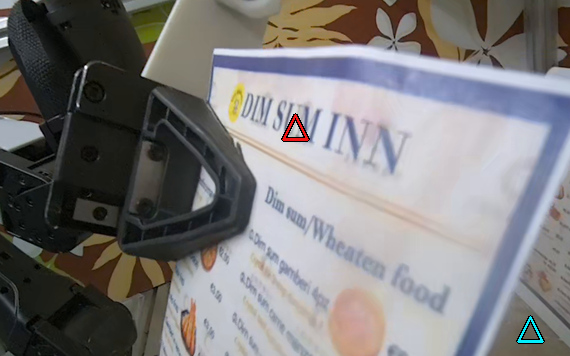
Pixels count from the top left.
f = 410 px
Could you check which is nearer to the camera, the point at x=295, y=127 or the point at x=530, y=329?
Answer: point at x=295, y=127
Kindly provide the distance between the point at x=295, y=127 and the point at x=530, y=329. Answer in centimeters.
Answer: 39.9
